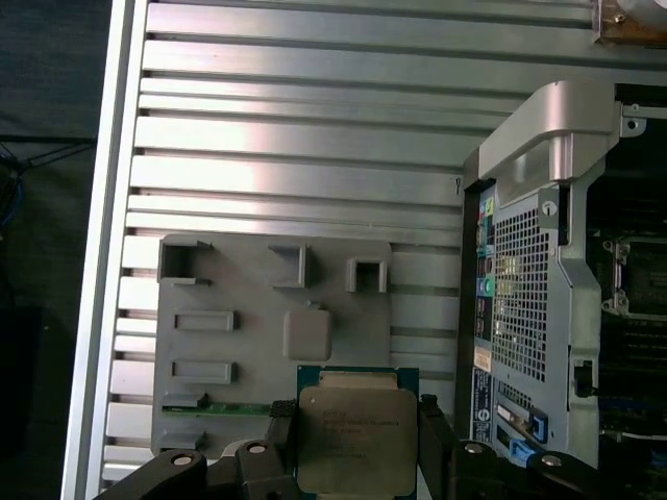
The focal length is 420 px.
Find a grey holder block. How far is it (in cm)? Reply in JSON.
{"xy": [367, 271], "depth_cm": 38.2}
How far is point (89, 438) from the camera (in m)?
0.389
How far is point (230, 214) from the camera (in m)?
0.404
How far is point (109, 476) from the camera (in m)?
0.383
